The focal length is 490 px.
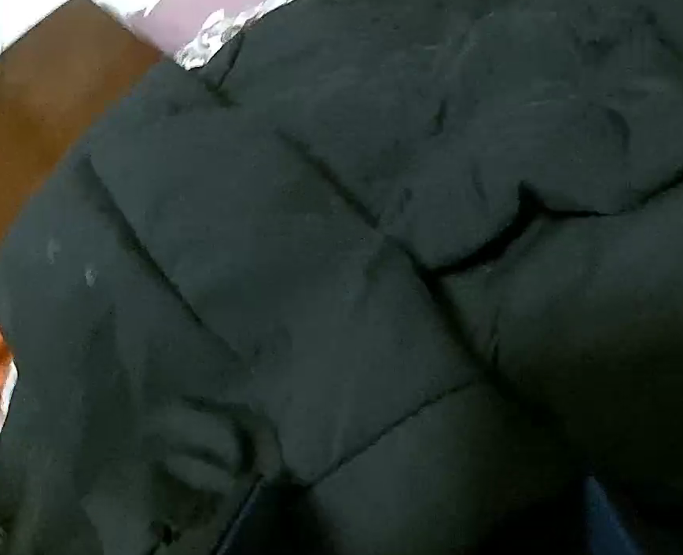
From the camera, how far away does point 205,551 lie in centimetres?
7.6

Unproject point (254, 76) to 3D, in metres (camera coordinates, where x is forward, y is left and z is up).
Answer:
(0.311, 0.063, 0.139)

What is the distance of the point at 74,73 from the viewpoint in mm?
1122

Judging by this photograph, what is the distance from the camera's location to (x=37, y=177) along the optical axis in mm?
1005

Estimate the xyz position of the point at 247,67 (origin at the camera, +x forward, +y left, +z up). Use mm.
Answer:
(324, 71, 152)

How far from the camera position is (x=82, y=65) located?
114.6cm

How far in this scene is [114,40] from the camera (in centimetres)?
123.6

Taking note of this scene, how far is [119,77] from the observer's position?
4.057 feet

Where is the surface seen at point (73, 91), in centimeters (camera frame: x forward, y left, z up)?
(111.4, 74.6, 52.9)

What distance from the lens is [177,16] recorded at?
1.293 m

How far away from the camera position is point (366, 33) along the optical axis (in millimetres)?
302

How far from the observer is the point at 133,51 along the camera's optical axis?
128.3 cm
